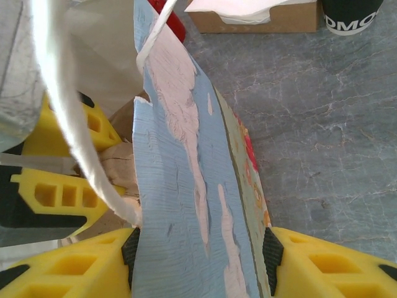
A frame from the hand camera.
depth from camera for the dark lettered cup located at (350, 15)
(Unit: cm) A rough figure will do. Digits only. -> 30
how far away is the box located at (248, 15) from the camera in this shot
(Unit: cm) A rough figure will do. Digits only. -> 36
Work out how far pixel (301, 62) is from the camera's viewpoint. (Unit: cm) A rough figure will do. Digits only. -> 36
